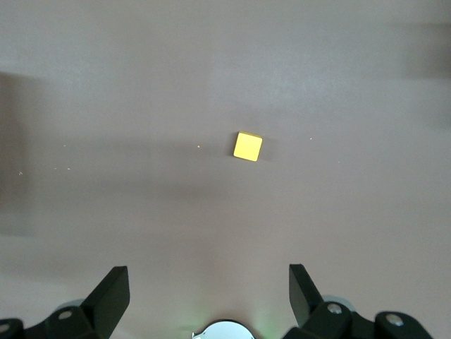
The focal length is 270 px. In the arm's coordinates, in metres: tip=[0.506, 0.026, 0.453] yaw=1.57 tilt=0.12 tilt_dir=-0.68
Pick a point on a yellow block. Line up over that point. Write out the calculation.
Yellow block: pixel (248, 145)
Spot straight below the gripper: (235, 157)
Error right in the image ≈ 0.026 m
Error up in the image ≈ 0.025 m
Image right, in the arm's axes = (cos(yaw), sin(yaw)) = (cos(1.57), sin(1.57)) = (0.001, 1.000)
Image up, in the arm's axes = (-sin(yaw), cos(yaw)) = (-1.000, 0.001)
Move = error right * image right + error up * image up = 0.026 * (0.001, 1.000) + 0.025 * (-1.000, 0.001) = (-0.025, 0.026) m
Target = tip + move = (0.506, 0.026) + (-0.025, 0.026) = (0.481, 0.052) m
Distance to move = sqrt((-0.025)^2 + 0.026^2) = 0.036 m
Lined up already (within 0.02 m)? 0.036 >= 0.02, so no
